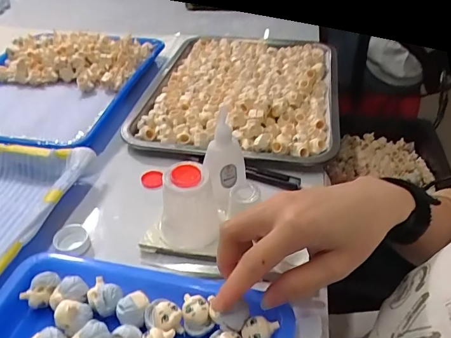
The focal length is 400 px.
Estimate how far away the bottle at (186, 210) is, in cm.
35.4
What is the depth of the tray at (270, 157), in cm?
59.3
